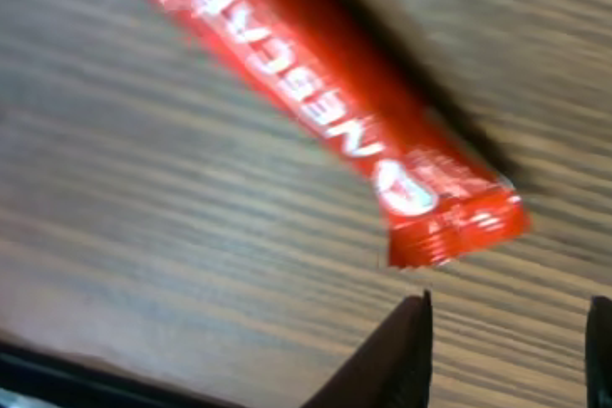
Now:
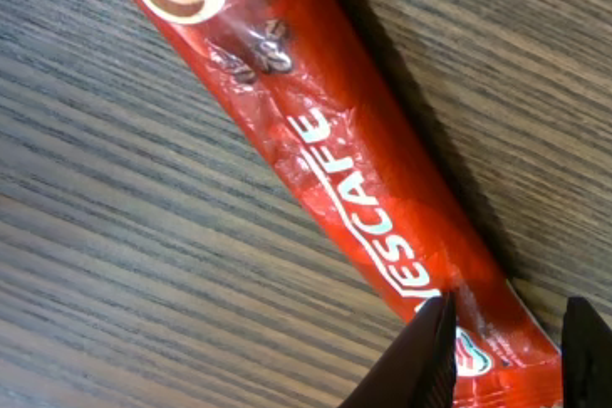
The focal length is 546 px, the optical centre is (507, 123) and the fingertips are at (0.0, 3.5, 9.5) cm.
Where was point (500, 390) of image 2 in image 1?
[450, 227]
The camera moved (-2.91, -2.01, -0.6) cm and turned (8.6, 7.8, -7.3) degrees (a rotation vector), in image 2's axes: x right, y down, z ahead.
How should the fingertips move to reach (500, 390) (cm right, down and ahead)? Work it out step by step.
Same point in image 1: (450, 227)
Lens distortion: small
Corrected for the turn = (450, 227) rotated by (-8.6, -7.8, 7.3) degrees = (350, 305)
Disparity in x = 350 - 500 = -150 px
Pixels from centre = 350 - 507 = -157 px
Depth = (focal length * move right - pixels from centre * move ahead) / disparity = (546 * (-2.91) - (-157) * (-0.6)) / (-150) = (-1588.86 - 94.2) / (-150) = -1683.06 / (-150) = 11.2 cm
Right of the camera = (x - centre x) * depth / focal length = (500 - 507) * 11.2 / 546 = -0.1 cm
Down from the camera = (y - centre y) * depth / focal length = (390 - 123) * 11.2 / 546 = 5.5 cm
Offset = (right, down, depth) - fingertips = (-0.1, 5.5, 11.2) - (0.0, 3.5, 9.5) = (-0.1, 2.0, 1.7) cm
Between the fingers? no
